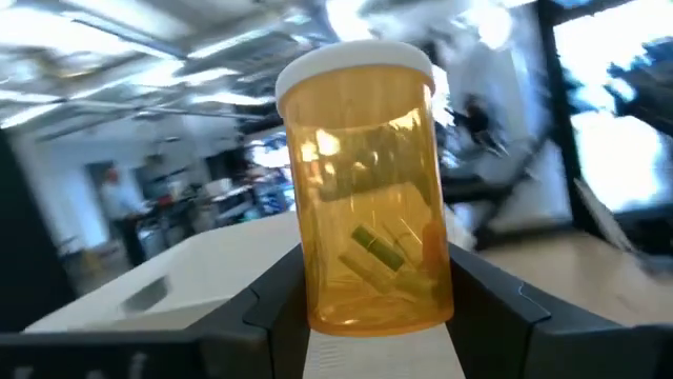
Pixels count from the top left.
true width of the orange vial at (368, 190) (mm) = 36
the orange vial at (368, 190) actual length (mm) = 68
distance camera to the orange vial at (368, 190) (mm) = 79
